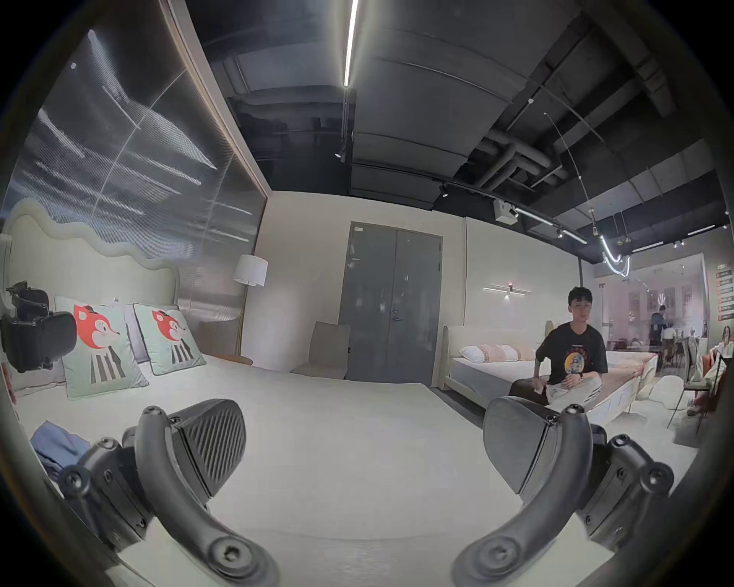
Checking: how far is the surface at (203, 345) from my camera right now?
(A) 1.78 meters
(B) 3.71 meters
A
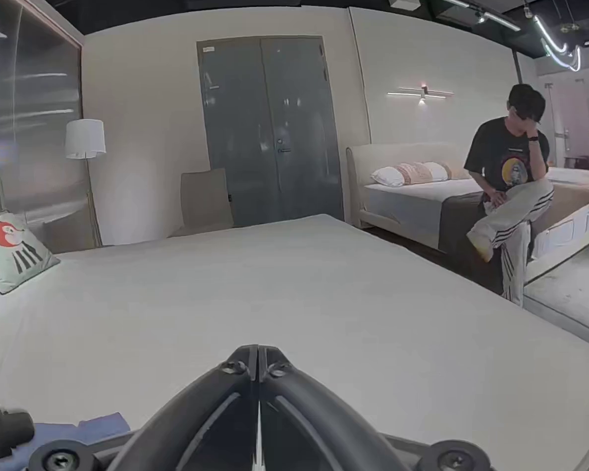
Checking: how far is the surface at (285, 39) from my camera right now?
(A) 1.26 meters
(B) 2.72 meters
B
